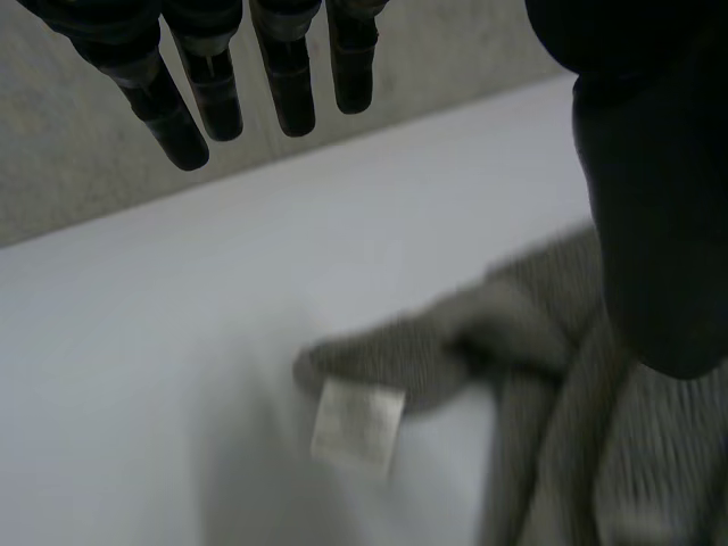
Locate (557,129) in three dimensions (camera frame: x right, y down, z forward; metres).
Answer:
(0.297, -0.227, 0.683)

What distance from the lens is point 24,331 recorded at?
1.475 ft

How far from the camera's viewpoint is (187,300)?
0.451 meters

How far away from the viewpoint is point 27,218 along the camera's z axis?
612 millimetres

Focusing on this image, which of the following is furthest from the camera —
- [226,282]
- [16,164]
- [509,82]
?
[509,82]

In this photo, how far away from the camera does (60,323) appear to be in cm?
45.1

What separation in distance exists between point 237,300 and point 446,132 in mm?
464

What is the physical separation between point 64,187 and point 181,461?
19.16 inches

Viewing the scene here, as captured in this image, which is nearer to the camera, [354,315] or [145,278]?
[354,315]

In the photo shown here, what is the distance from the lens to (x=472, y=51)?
0.784 m

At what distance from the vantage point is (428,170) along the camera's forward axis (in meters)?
0.625

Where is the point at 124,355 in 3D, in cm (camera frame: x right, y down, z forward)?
(-21.8, 7.1, 40.2)

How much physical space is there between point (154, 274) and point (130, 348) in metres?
0.117

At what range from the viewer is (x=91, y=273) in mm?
521

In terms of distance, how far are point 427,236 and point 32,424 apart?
40.3cm

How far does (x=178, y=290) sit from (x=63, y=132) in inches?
12.36

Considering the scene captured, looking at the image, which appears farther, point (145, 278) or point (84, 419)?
point (145, 278)

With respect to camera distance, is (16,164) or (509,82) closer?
(16,164)

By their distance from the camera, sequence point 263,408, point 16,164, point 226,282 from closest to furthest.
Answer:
point 263,408 < point 226,282 < point 16,164

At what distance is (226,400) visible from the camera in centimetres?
34.6

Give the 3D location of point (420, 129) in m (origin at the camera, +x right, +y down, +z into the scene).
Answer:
(0.093, -0.248, 0.748)

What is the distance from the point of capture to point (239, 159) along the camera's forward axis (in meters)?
0.698
